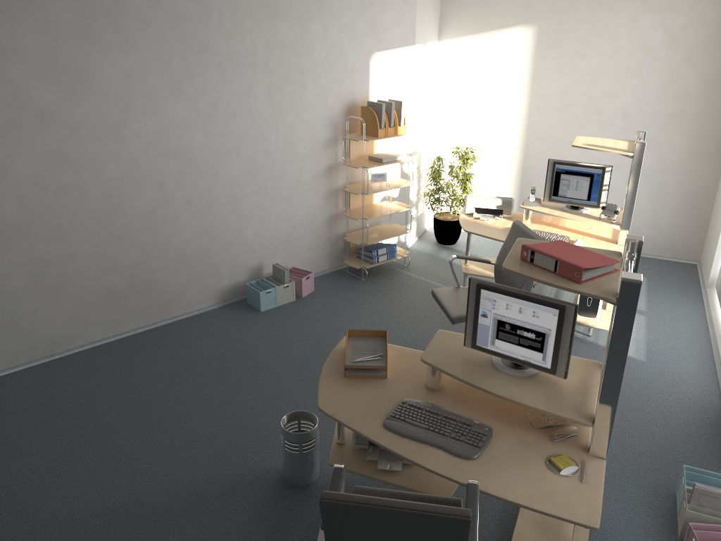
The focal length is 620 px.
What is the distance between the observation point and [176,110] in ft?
15.8

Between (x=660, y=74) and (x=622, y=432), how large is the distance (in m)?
3.88

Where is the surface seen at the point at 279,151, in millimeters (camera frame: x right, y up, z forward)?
(-715, 1059, 5539)

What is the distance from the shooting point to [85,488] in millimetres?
3501

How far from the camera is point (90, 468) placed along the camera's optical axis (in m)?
3.65

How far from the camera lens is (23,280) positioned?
448 cm

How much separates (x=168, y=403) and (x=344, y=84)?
3251 millimetres

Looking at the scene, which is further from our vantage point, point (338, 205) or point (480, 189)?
point (480, 189)

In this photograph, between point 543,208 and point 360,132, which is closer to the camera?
point 543,208

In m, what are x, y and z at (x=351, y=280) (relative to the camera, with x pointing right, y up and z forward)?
(-0.09, -0.09, 6.17)

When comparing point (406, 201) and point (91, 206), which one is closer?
point (91, 206)

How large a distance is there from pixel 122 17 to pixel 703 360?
4980 mm

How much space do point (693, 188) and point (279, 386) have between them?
4738 mm

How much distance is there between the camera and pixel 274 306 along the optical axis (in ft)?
18.4

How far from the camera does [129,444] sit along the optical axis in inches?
152

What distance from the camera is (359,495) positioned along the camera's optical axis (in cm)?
202

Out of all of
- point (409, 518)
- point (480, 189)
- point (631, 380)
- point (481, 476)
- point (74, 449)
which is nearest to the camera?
point (409, 518)

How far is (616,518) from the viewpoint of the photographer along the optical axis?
10.9 ft

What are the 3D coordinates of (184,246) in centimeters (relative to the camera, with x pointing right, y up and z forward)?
(-147, 20, 522)

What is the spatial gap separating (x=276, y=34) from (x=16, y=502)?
3853 millimetres

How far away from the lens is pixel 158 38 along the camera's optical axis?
4562 millimetres

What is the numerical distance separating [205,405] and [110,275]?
1.42 meters

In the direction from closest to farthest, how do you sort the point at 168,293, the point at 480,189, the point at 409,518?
the point at 409,518
the point at 168,293
the point at 480,189
